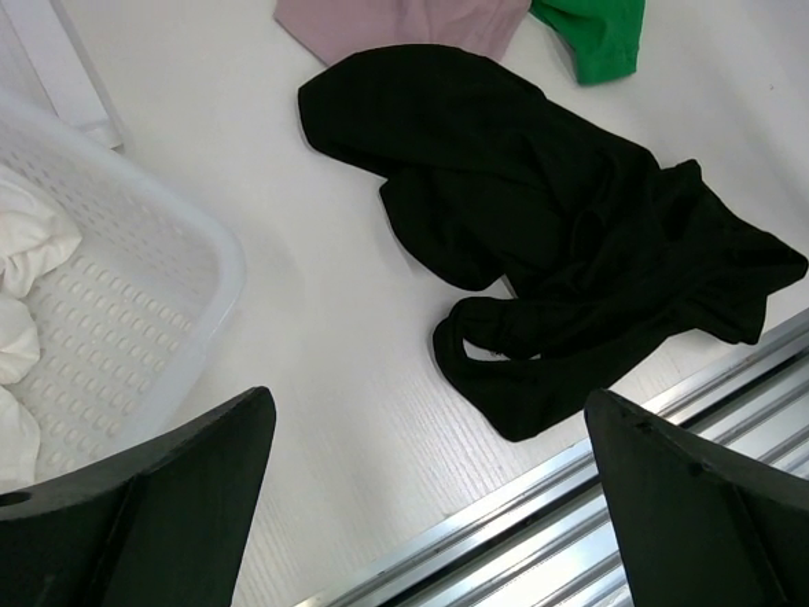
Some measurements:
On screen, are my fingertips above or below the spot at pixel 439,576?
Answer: The fingertips appear above the spot at pixel 439,576 in the shot.
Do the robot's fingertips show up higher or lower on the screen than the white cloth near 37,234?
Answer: In the photo, the robot's fingertips appear lower than the white cloth near 37,234.
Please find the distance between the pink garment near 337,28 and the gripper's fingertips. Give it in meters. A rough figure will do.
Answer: The pink garment near 337,28 is located 0.39 meters from the end effector's fingertips.
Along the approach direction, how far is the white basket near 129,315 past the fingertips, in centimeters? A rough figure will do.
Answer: In the pointing direction, the distance still to close between the jaws and the white basket near 129,315 is 16 centimeters.
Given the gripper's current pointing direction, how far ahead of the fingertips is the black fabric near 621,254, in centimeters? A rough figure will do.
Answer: Projected onto the approach axis, the distance from the fingertips to the black fabric near 621,254 comes to 20 centimeters.
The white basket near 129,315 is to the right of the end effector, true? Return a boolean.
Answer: False
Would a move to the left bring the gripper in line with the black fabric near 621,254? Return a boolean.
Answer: False
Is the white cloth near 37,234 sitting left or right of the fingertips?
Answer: The white cloth near 37,234 is positioned to the gripper's left.
